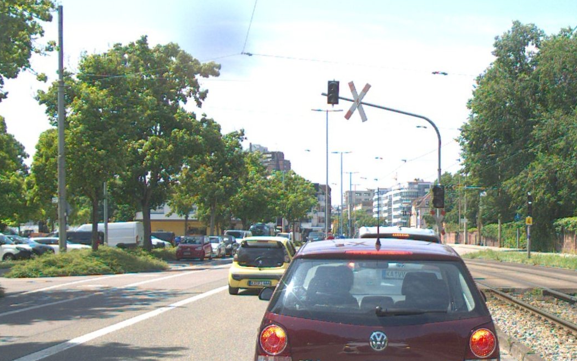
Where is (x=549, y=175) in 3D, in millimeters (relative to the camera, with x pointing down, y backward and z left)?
(-376, -66229, -19814)

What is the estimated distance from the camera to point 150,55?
51.6m

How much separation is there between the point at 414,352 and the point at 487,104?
2671 inches

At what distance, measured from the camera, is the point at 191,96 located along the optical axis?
52.9 m

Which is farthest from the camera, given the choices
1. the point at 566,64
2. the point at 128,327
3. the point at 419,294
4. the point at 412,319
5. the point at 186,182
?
the point at 566,64

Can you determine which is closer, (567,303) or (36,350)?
(36,350)

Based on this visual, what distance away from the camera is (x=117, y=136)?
41999mm

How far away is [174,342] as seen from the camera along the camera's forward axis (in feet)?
41.5

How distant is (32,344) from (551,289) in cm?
1479

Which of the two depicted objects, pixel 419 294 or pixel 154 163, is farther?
pixel 154 163

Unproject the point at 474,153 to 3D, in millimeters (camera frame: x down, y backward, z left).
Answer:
(-2215, -74257, -15741)

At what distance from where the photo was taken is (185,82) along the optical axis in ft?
178

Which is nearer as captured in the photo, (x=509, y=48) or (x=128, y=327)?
(x=128, y=327)

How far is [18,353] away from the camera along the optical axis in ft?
37.5

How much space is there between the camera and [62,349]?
1173 cm

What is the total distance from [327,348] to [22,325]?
11497mm

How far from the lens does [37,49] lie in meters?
25.0

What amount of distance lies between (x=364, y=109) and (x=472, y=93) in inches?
1911

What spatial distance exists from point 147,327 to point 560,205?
59692mm

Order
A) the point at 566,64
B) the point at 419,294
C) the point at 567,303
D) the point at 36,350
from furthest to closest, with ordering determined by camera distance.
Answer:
the point at 566,64, the point at 567,303, the point at 36,350, the point at 419,294

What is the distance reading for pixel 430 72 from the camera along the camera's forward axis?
24.6 m

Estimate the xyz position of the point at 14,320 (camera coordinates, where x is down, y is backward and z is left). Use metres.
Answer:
(2.46, -16.92, 5.04)

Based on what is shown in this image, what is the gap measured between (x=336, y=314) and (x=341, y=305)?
305 mm
